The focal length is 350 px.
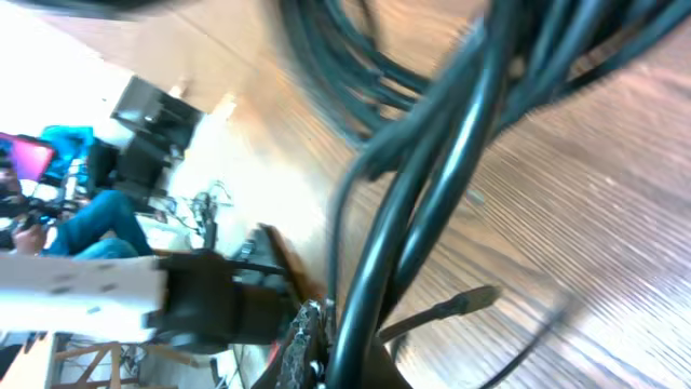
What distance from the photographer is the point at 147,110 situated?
3.39m

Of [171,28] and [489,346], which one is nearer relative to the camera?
[489,346]

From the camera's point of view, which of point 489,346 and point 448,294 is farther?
point 448,294

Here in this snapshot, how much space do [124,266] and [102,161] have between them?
351.2 cm

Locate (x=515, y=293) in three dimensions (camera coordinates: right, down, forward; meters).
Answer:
(0.132, 0.077, 0.265)

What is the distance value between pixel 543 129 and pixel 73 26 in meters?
0.75

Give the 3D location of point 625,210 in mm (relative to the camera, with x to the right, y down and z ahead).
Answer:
(192, 12, 235)

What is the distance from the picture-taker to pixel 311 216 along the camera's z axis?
46.5cm

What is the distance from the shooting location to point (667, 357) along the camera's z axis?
7.87 inches

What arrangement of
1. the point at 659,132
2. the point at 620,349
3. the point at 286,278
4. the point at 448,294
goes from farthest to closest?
1. the point at 286,278
2. the point at 448,294
3. the point at 659,132
4. the point at 620,349

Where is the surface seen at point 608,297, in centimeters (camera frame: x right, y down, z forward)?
(17.3, 6.9, 22.6)

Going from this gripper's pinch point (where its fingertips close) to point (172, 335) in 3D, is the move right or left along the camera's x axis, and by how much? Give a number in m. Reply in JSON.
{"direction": "left", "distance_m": 0.145}

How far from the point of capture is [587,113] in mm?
273

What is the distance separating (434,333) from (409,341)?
0.085ft

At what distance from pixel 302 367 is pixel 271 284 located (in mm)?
371

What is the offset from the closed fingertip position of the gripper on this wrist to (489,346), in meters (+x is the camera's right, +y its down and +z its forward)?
(0.112, 0.082, 0.170)

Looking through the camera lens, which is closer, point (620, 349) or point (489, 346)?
point (620, 349)

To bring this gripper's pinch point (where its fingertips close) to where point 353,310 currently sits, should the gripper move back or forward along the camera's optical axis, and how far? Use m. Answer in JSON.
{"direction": "back", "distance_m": 0.028}

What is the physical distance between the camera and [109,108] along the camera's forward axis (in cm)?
325.2

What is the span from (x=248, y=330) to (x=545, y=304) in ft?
0.87

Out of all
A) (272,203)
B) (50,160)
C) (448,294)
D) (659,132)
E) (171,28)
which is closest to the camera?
(659,132)

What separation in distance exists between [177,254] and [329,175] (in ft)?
0.71

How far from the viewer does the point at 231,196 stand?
649 mm

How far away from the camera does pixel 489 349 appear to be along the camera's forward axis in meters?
0.26

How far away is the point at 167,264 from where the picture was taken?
305 mm

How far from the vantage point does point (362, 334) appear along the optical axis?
6.5 centimetres

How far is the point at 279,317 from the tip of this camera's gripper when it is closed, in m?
0.30
